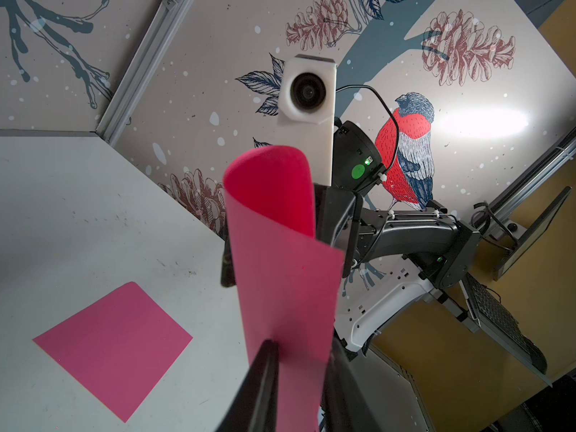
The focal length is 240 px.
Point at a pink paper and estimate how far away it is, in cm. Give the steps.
Position in the image: (118, 344)
Edges: (82, 309), (159, 379)
Span in pixels = √((159 - 82)² + (379 - 309)²) = 104 px
True span ≈ 14.5 cm
Distance from the camera = focal length × true span / span in pixels = 240 × 14.5 / 104 = 33.5 cm
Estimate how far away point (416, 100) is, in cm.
67.1
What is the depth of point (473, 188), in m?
0.72
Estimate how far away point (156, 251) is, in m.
0.52
